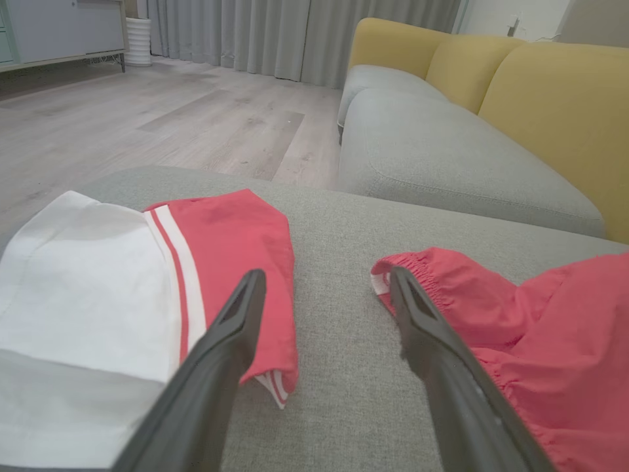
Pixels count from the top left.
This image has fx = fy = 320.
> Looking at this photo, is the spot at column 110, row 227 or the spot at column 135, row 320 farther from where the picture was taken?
the spot at column 110, row 227
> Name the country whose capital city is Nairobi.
Kenya
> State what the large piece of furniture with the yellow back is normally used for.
Sitting and lounging
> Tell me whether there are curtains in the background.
Yes, grey curtains hang at the back of the room.
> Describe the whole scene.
Two dark gripper fingers reach over a grey upholstered surface where red and white fabric items, which look like clothing, are lying. Behind it are a sofa seat with a yellow backrest and a pale wood-look floor. A cabinet, a white ribbed container and grey curtains are visible in the background.
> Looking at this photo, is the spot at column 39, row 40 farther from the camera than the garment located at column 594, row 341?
yes
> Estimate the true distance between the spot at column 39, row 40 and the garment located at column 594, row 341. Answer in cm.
approx. 259.8 centimeters
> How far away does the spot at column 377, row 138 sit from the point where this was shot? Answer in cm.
approx. 81.3 centimeters
